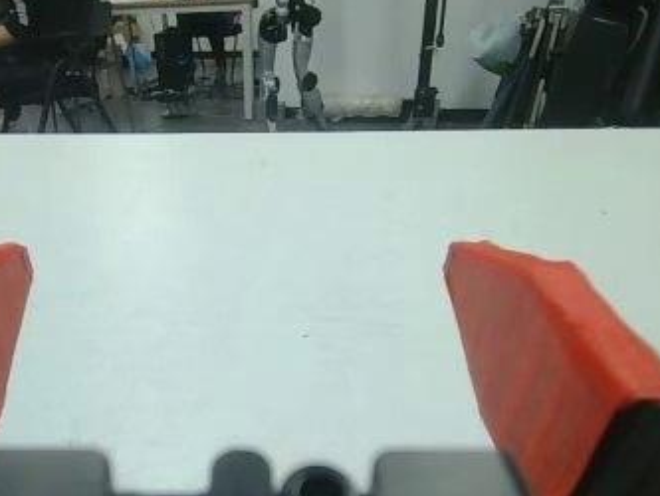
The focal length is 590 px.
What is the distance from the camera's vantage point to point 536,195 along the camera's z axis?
0.489m

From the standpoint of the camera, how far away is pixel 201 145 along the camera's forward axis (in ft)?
2.076

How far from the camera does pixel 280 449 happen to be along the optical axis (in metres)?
0.216

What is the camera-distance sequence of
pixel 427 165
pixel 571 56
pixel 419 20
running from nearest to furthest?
1. pixel 427 165
2. pixel 571 56
3. pixel 419 20

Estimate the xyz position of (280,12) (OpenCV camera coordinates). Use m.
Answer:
(-0.194, -0.873, 2.320)

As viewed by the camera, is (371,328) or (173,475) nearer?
(173,475)

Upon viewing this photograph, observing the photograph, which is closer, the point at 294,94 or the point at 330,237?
the point at 330,237

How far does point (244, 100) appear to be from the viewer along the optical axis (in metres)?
3.112

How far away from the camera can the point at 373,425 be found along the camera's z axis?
9.18 inches

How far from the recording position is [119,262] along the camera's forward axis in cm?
36.2

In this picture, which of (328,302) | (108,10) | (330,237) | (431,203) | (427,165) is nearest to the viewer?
(328,302)

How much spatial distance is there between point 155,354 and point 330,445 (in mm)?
101

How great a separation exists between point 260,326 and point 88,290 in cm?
11.0

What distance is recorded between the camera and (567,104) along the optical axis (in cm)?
174.7

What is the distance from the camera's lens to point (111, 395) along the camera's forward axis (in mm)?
239

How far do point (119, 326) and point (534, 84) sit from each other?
231.2 cm

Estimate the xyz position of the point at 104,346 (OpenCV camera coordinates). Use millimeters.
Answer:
(-110, 48, 275)

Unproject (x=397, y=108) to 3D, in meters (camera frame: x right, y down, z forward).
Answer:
(0.293, -0.627, 2.862)

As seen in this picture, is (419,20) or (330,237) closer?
(330,237)

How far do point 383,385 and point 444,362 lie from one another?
0.117 feet

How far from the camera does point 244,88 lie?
3050mm

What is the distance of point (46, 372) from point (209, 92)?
322.7cm

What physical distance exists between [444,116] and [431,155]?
237.8cm
